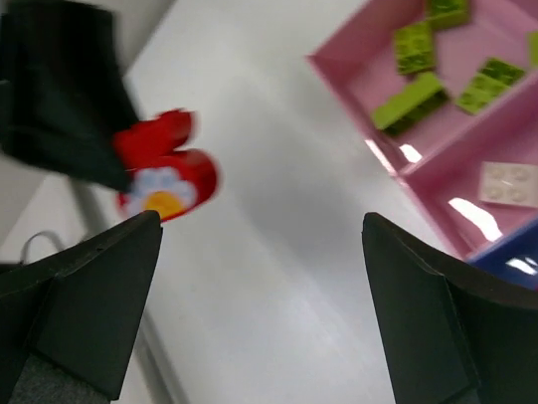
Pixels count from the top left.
Input: How far is the lime green brick located at (448, 0) in front of your fingers, counting only the direction they point?
Output: 0.263 m
Input: Which way is the lime green brick located at (448, 0), left or right of the gripper jaws?
Output: right
